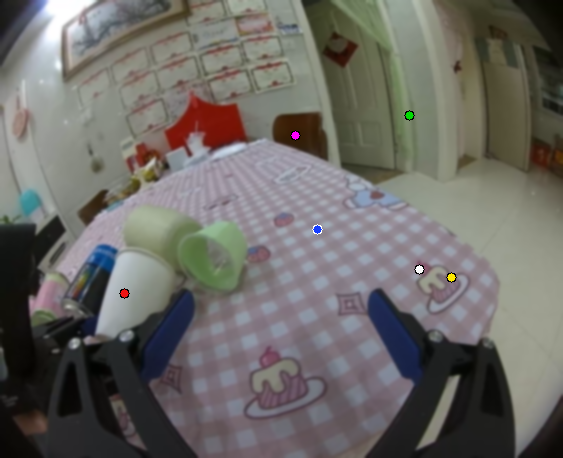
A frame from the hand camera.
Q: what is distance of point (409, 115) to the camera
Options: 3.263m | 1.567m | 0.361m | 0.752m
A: 1.567m
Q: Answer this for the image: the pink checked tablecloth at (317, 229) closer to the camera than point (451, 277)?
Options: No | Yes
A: No
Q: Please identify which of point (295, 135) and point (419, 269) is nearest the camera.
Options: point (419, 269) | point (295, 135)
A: point (419, 269)
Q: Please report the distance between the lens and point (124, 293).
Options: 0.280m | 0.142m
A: 0.142m
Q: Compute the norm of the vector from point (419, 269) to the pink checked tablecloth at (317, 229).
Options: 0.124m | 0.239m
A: 0.124m
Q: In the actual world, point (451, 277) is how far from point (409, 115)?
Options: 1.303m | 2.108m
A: 2.108m
